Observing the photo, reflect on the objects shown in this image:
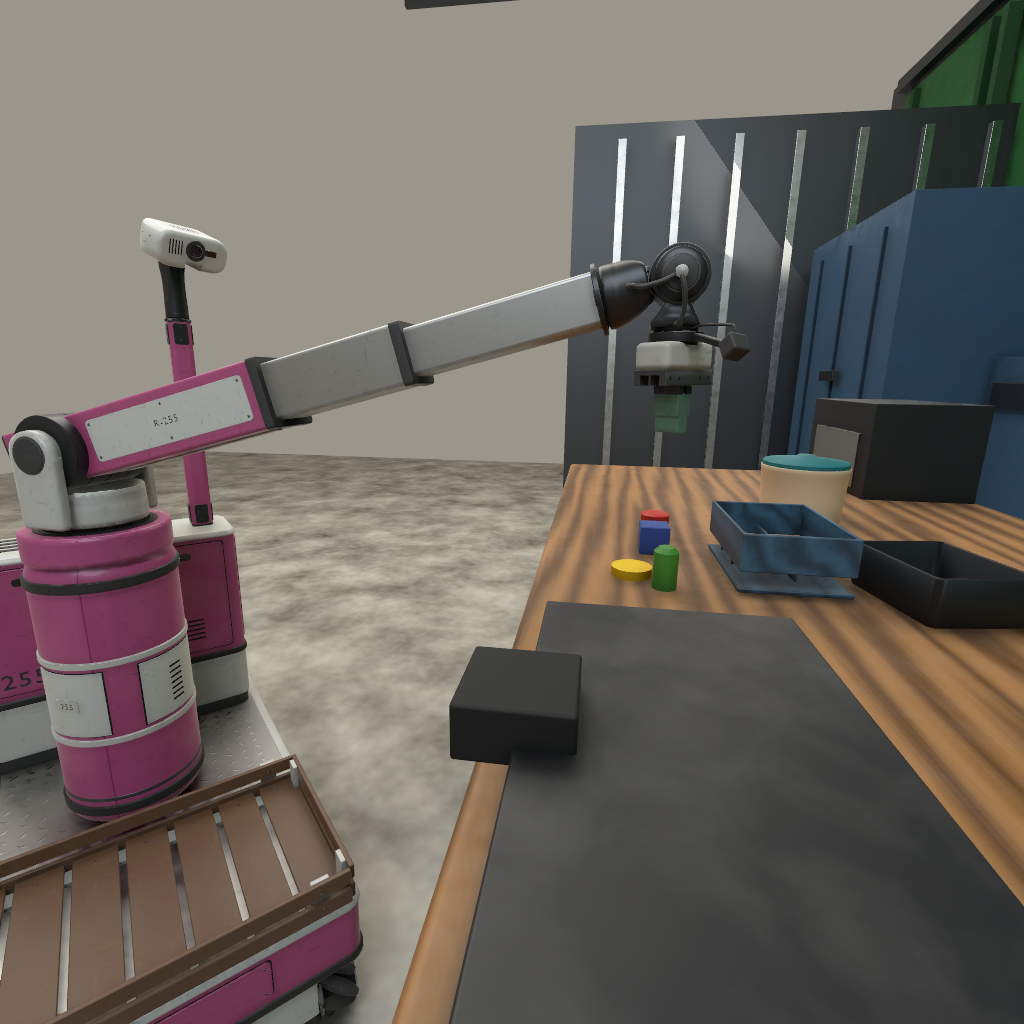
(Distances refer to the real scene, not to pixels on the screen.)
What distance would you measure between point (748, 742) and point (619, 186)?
3.95 metres

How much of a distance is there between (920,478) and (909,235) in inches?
63.37

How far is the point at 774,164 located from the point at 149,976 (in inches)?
171.35

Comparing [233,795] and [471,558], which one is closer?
[233,795]

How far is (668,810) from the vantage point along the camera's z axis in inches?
8.73

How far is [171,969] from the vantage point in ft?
2.35

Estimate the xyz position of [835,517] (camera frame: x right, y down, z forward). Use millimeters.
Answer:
(611, 10, 1046)

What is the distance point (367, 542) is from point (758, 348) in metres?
2.86

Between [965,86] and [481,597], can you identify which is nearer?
[481,597]

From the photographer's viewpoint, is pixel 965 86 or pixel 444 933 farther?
pixel 965 86

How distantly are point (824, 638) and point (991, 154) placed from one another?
4.17 meters

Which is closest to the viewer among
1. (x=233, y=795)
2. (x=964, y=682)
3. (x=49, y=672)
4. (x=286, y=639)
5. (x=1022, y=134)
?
(x=964, y=682)

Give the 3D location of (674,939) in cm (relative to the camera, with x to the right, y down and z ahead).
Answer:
(5.0, 13.2, 17.1)

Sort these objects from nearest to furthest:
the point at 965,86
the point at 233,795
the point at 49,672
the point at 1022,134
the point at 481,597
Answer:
the point at 49,672 < the point at 233,795 < the point at 481,597 < the point at 1022,134 < the point at 965,86

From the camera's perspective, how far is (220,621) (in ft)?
4.27

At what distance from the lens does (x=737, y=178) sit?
340.6cm

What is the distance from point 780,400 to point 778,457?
116.89 inches

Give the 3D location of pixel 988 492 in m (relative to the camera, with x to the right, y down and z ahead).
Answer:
(1.986, -0.081, 2.309)

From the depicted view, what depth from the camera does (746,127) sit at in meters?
3.38

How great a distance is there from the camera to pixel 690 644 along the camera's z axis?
1.183 feet

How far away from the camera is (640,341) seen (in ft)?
12.30

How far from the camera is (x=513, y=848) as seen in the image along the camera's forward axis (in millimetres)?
203

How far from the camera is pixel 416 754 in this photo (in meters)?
1.58
